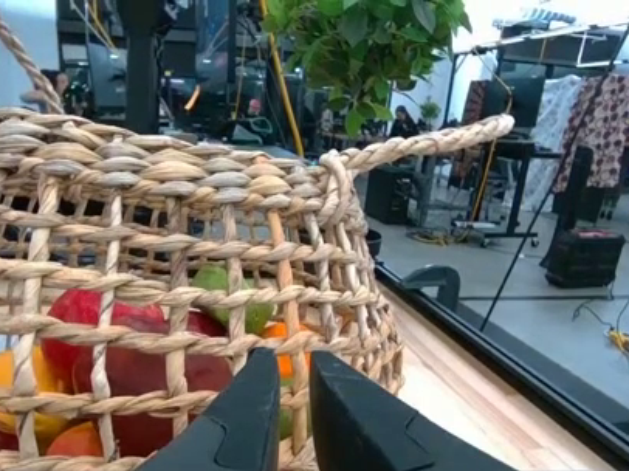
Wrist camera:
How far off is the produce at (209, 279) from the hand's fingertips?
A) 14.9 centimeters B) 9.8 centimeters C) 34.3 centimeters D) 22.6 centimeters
B
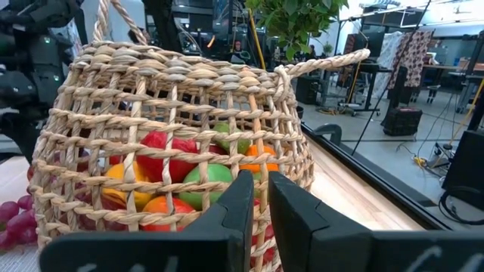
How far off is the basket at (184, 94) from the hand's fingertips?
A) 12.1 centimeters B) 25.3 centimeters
A
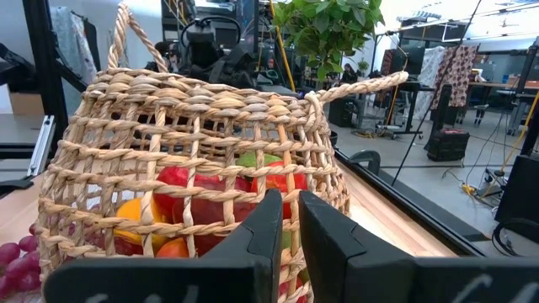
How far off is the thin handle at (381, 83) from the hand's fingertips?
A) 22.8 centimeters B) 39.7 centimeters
A
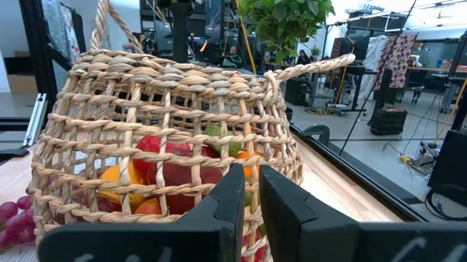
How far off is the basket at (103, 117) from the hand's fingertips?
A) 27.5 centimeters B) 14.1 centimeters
B
